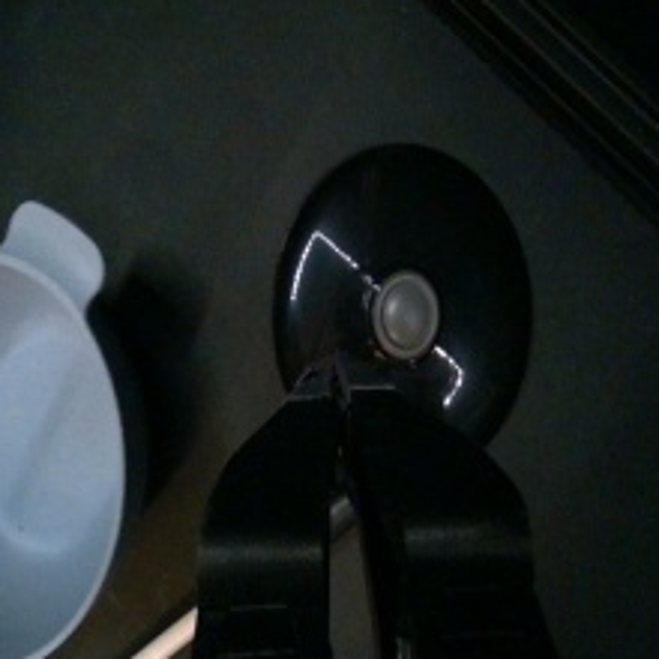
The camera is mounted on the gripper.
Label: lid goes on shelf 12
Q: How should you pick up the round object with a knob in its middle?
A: Grip it by the central knob.
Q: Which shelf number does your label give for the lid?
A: Shelf 12
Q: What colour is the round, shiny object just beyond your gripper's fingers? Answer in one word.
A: Black
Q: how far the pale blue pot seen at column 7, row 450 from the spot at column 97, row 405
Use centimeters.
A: Estimated: 4.6 centimetres.
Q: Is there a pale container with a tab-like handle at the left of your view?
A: Yes, there is.
